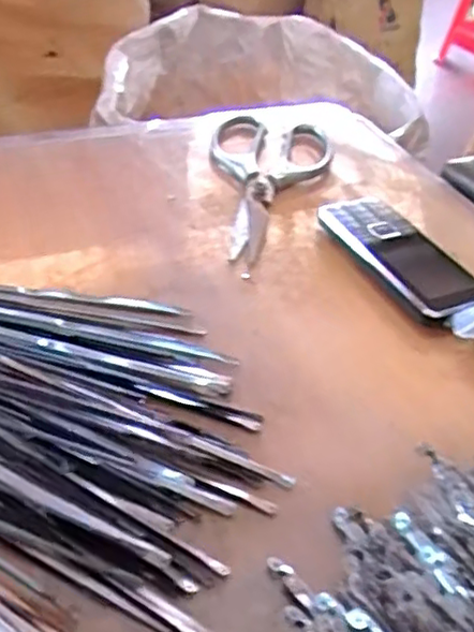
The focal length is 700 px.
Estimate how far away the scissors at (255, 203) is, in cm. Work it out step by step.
Edge pixels: (242, 114), (243, 277)
Real size across the view ≈ 12.1 cm
Size in the image = √((243 − 242)² + (277 − 114)²) = 163 px
Distance from the camera = focal length × real size / size in the image = 700 × 12.1 / 163 = 52.0 cm
